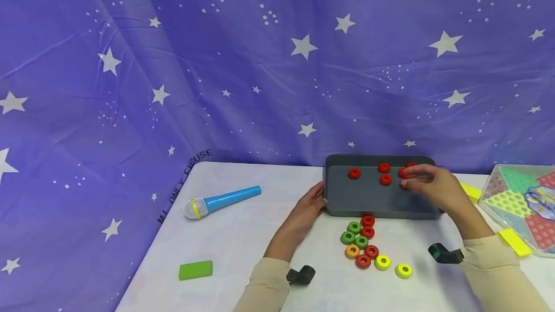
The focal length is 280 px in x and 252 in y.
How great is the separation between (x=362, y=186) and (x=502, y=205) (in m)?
0.308

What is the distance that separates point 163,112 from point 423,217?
0.629m

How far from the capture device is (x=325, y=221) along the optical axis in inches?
24.22

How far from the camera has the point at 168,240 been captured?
631mm

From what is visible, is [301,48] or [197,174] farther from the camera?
[197,174]

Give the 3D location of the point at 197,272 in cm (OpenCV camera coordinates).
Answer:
(-15.6, 25.4, 55.9)

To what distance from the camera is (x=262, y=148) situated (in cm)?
76.1

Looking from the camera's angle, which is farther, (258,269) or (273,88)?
(273,88)

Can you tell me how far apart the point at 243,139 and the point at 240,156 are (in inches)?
2.98

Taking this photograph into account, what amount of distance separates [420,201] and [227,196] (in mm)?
447

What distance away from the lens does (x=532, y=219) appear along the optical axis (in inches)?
21.09

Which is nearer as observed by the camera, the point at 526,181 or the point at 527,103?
the point at 527,103

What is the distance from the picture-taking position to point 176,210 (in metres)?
0.687

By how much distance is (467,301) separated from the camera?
45.9 centimetres

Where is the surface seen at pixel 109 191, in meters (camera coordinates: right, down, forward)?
(-0.296, 0.072, 0.531)

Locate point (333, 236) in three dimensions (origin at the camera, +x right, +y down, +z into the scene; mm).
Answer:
(117, 189, 577)

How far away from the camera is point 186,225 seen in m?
0.652

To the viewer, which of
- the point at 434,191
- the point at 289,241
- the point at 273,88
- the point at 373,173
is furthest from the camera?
the point at 373,173

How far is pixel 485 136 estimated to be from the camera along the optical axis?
592mm

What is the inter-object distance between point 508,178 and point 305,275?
552 mm

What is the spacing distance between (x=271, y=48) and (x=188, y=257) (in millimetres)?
486

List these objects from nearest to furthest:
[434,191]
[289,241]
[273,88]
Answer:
[434,191] → [289,241] → [273,88]

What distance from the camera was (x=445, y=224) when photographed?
1.871ft
